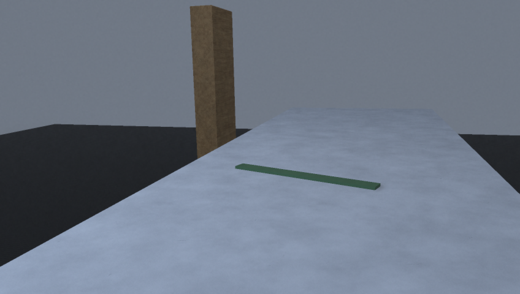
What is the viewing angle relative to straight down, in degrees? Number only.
79
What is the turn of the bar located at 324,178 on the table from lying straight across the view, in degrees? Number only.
34
